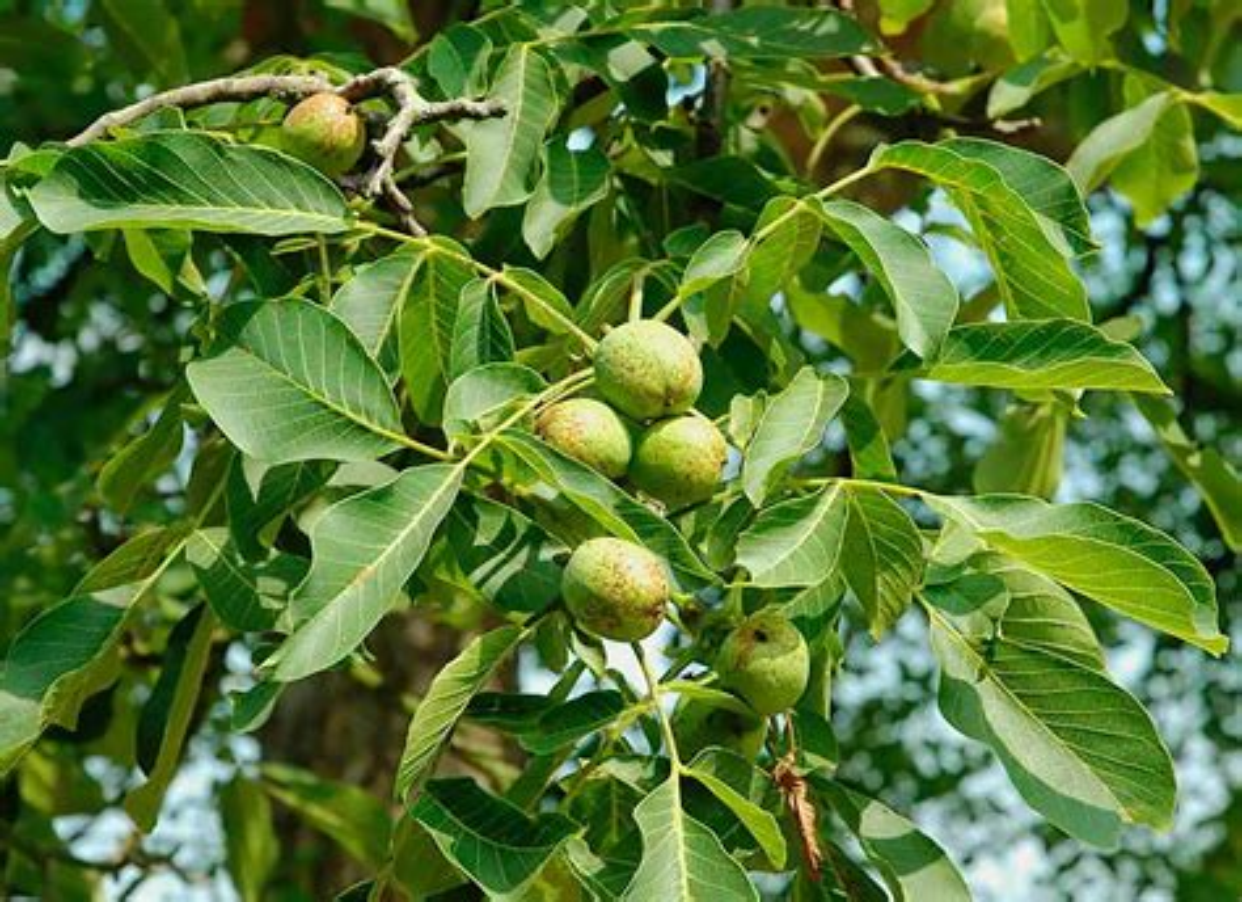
The green walnut fruit seen at (614,588) and the tree branch seen at (318,87): which is further from the camera?
the tree branch
Across, is the green walnut fruit seen at (614,588) bigger than 0.02 m? Return a boolean.
true
Report the depth value at the green leaf seen at (187,187). Report lengths in metres.
about 1.35 m
How far does the tree branch seen at (318,87) sit from the green walnut fruit seen at (614,588) (metres)?
about 0.34 m
